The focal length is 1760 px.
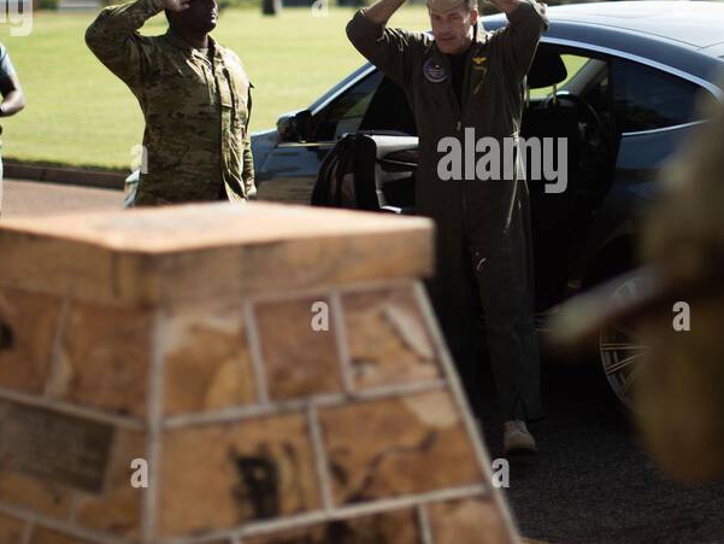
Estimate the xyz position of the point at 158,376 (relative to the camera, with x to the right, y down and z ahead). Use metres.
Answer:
(-0.30, 0.15, 2.62)

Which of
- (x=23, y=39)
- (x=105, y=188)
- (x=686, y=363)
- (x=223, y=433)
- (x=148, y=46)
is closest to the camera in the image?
(x=686, y=363)

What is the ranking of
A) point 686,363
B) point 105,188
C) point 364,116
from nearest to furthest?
point 686,363, point 364,116, point 105,188

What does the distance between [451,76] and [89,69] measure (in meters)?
34.5

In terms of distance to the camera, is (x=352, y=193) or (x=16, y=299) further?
(x=352, y=193)

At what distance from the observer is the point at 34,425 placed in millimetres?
2902

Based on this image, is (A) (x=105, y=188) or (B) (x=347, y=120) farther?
(A) (x=105, y=188)

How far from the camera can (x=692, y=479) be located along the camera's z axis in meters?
2.07

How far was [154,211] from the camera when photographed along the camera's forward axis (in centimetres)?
314

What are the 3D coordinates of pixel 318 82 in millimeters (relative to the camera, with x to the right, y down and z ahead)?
(-863, -3771, 35080)

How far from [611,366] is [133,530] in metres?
5.03

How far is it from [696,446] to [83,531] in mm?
1090

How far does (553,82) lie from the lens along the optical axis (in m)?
7.74

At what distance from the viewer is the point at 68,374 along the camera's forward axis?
282cm

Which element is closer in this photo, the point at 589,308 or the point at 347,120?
the point at 589,308

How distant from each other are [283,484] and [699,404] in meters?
0.86

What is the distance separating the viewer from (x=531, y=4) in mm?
7043

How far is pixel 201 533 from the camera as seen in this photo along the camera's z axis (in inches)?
104

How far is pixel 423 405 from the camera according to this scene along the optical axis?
2.86m

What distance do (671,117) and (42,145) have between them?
54.4 feet

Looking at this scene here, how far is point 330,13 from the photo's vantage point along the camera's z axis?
7604 centimetres

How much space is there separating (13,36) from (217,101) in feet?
152

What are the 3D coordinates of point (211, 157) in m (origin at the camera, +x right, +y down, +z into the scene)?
(-0.61, -0.47, 7.20)
